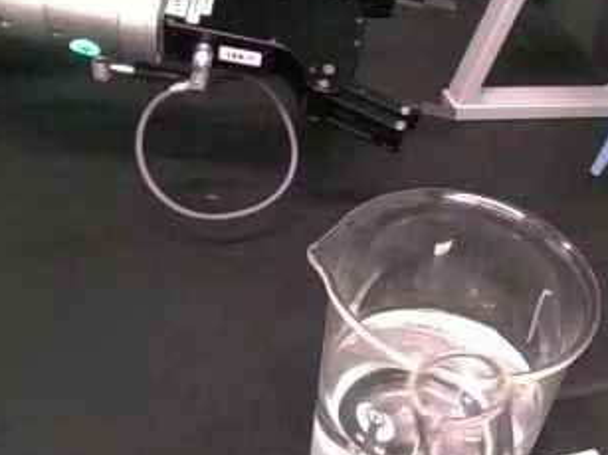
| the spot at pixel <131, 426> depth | 0.340 m |
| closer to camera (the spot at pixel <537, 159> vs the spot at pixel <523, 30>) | the spot at pixel <537, 159> |
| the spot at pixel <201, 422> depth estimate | 0.344 m |
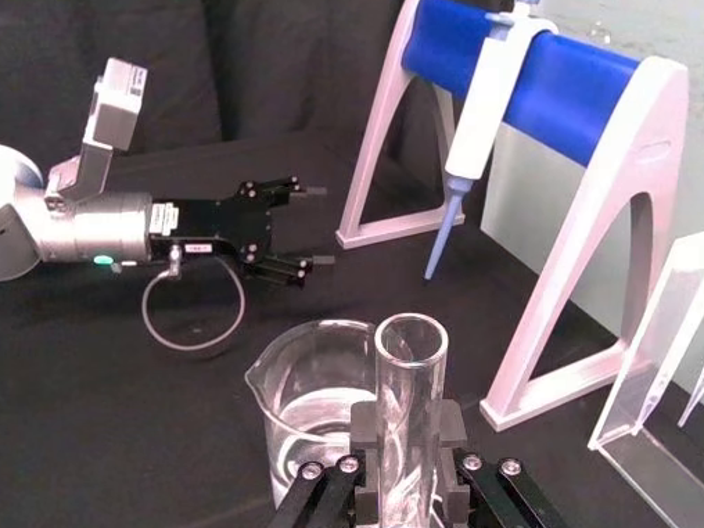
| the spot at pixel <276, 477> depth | 0.336 m |
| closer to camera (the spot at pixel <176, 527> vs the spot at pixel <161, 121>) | the spot at pixel <176, 527> |
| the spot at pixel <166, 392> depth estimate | 0.448 m |
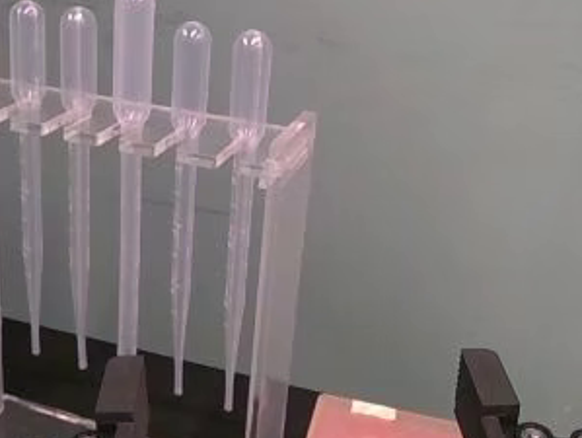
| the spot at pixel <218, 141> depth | 0.279 m |
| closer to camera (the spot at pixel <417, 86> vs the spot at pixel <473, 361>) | the spot at pixel <473, 361> |
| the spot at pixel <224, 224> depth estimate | 0.764 m |
